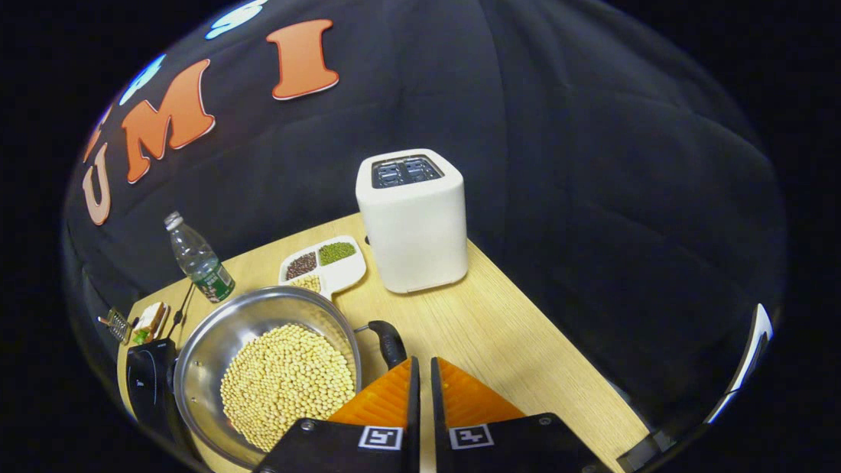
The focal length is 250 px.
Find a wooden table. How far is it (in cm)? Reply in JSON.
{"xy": [534, 371], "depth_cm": 19.5}
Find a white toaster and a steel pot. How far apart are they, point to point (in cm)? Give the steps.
White toaster: at (414, 219), depth ≈ 24.6 cm
Steel pot: at (266, 371), depth ≈ 21.9 cm
Offset in the image plane ≈ 26.7 cm
Depth offset = 24.6 - 21.9 = 2.7 cm
Total distance = √(offset in the image plane² + depth offset²) = √(26.7² + 2.7²) = 26.8 cm
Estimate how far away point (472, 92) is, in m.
0.53
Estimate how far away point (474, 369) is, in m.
0.21
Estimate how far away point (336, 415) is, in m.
0.08
